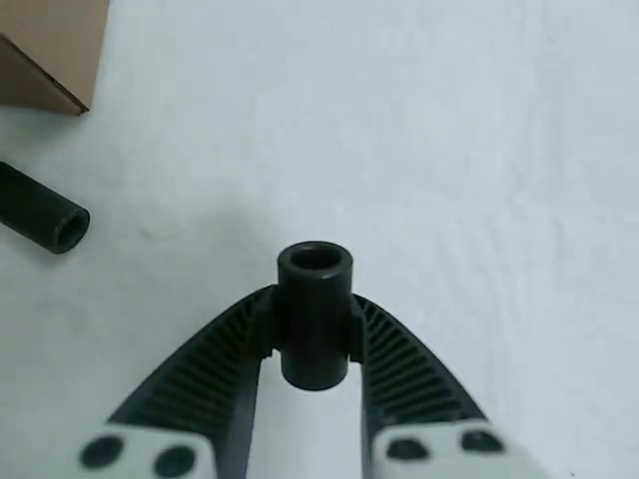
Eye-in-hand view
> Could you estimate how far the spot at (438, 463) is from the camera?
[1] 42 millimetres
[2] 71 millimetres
[2]
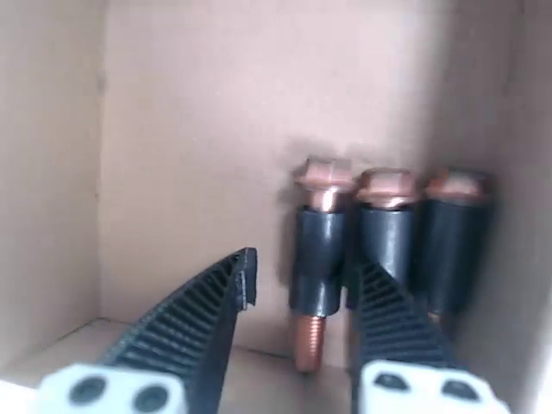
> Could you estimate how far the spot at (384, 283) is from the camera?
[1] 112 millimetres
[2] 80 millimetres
[1]
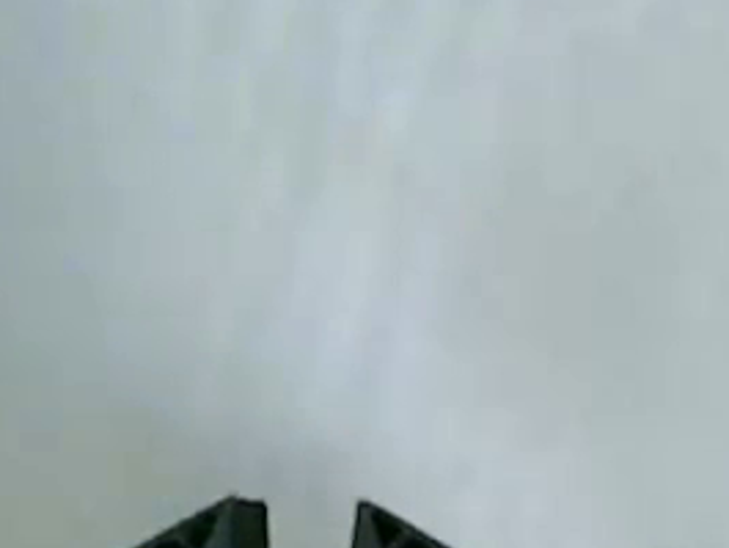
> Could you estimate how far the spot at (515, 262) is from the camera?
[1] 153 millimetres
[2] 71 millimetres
[1]
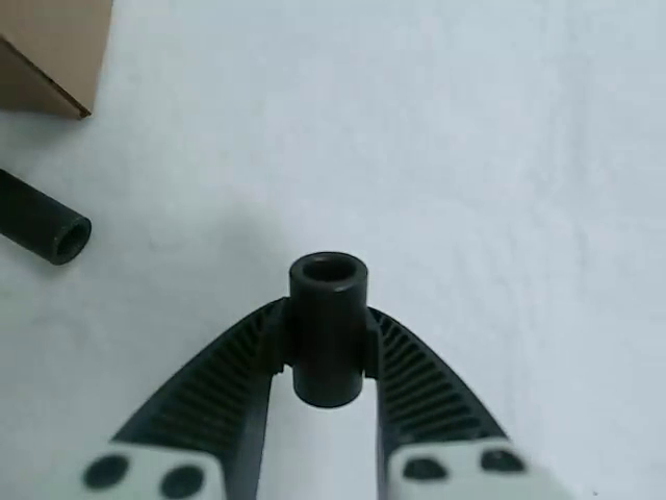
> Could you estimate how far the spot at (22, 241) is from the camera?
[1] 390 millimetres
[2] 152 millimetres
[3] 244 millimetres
[2]
